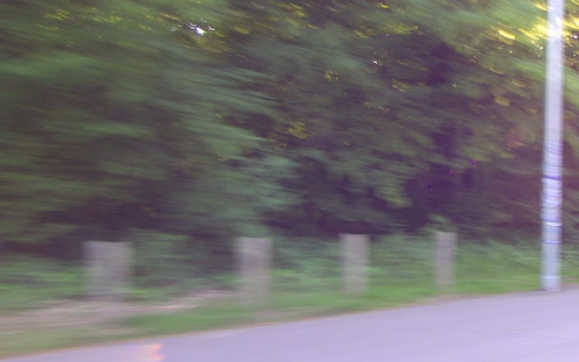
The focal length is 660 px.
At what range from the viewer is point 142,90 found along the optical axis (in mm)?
8847

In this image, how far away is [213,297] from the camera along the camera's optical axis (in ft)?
27.6

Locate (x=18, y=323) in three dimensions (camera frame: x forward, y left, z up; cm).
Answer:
(706, 270, -140)

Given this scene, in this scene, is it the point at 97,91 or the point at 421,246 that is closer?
the point at 97,91

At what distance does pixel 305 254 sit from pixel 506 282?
11.3ft

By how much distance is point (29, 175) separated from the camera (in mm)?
8807

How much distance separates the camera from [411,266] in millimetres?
11316

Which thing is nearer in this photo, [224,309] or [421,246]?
[224,309]

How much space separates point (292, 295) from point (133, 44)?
3.60m

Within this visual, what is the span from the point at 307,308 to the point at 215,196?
247 cm

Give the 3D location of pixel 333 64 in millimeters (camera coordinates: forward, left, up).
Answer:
(11644, -803, 1954)

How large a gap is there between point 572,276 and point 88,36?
8.51 m

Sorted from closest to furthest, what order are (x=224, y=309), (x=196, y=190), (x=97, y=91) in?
(x=224, y=309) → (x=97, y=91) → (x=196, y=190)

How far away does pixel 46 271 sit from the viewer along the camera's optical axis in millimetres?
8292

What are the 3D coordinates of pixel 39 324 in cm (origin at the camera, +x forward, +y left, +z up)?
(713, 253, -143)

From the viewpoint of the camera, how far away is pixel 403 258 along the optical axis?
11468 mm

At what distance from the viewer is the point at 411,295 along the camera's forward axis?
8.87m

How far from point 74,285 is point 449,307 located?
14.9ft

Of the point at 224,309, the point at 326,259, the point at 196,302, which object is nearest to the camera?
the point at 224,309

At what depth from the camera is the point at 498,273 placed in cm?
1114

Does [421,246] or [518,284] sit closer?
[518,284]

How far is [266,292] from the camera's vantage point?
8717 mm

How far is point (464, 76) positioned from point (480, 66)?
0.35 m
